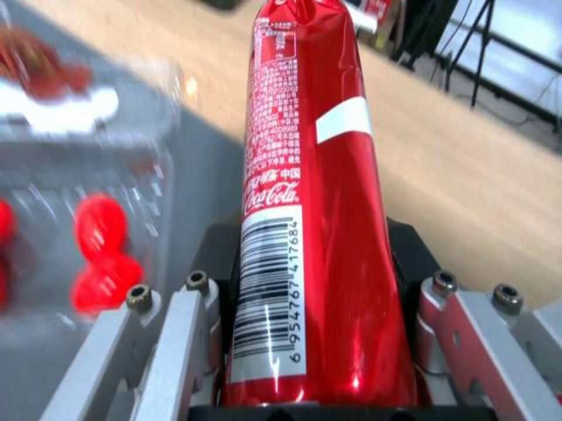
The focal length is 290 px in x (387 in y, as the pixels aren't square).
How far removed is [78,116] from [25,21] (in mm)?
129

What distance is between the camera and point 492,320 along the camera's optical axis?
0.213 ft

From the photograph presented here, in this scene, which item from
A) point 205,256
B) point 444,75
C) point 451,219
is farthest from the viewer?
point 444,75

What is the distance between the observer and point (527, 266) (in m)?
0.243

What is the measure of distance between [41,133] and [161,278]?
0.121 meters

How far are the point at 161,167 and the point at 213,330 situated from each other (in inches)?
6.09

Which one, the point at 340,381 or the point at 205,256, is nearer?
the point at 340,381

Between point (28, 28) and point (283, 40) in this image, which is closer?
point (283, 40)

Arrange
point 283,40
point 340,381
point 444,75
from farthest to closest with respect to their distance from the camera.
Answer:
point 444,75, point 283,40, point 340,381

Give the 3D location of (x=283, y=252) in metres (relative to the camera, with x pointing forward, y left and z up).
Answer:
(0.086, 0.000, -0.009)

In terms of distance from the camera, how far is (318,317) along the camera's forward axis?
7.9 centimetres

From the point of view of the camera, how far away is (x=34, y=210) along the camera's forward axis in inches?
6.80

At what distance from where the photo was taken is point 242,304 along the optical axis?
86 mm

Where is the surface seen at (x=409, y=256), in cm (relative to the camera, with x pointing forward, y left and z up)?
(9.2, -4.1, -1.1)

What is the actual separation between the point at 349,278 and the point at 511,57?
259.9 centimetres

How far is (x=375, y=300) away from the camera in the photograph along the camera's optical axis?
0.262 feet

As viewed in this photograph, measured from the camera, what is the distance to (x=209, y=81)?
0.907 feet

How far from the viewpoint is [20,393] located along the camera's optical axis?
0.457 feet

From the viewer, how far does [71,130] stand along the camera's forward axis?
20.5cm

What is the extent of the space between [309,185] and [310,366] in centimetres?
4.1

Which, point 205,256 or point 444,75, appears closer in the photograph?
point 205,256

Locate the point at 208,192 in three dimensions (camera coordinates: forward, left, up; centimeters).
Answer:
(21.6, 5.6, 1.1)
